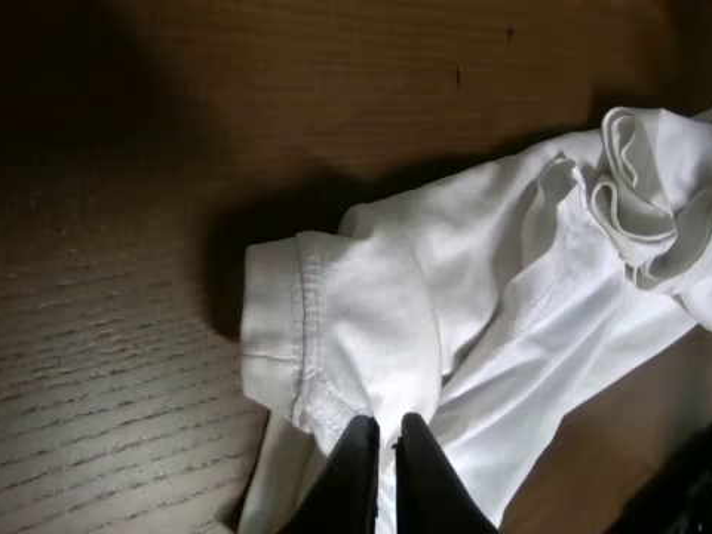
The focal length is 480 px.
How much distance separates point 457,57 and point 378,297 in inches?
4.48

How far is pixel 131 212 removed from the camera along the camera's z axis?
0.455ft

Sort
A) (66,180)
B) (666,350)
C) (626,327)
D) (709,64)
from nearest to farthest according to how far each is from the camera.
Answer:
1. (66,180)
2. (626,327)
3. (709,64)
4. (666,350)

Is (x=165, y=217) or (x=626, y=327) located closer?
(x=165, y=217)

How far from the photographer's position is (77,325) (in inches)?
5.37

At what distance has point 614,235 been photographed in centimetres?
23.4

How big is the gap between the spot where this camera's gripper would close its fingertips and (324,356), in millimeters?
42

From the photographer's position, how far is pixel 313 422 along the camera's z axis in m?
0.137

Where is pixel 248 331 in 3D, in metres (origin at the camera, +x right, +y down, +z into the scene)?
(-0.029, 0.017, 0.130)

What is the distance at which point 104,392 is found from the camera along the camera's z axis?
0.470ft

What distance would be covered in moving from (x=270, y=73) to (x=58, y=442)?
126mm

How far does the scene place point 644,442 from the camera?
39.1cm

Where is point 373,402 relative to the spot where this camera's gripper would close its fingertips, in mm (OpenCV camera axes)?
(2, 8, 53)

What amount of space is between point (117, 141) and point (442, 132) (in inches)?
4.82

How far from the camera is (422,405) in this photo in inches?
6.48

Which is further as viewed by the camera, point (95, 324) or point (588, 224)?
point (588, 224)

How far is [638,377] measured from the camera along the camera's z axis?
0.359 metres

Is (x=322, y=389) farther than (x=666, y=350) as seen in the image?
No

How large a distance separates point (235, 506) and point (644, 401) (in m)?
0.341

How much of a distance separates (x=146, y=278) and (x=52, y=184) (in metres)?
0.034

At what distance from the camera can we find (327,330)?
0.135 meters

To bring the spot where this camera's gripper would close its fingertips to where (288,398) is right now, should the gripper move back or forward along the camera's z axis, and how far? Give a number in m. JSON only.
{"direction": "forward", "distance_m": 0.040}

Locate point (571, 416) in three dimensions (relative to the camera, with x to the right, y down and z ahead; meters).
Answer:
(0.142, 0.098, 0.309)

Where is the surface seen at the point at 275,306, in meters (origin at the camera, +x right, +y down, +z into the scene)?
(-0.021, 0.011, 0.130)

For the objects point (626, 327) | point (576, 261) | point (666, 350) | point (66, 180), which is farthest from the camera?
point (666, 350)

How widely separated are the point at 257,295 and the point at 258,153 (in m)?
0.052

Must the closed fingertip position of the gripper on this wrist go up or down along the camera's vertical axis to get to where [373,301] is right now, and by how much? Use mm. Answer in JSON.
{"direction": "up", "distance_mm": 23}
